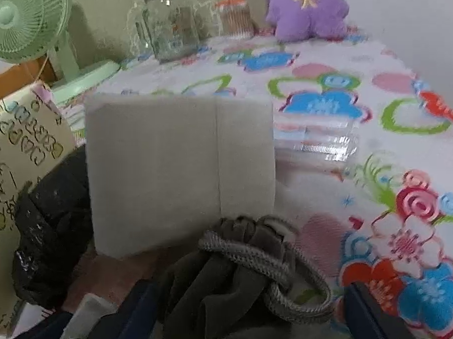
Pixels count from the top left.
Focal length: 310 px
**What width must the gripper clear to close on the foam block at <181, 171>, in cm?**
6.1 cm

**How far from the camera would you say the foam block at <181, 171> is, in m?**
0.123 m

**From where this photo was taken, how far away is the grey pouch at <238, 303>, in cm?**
10.6 cm

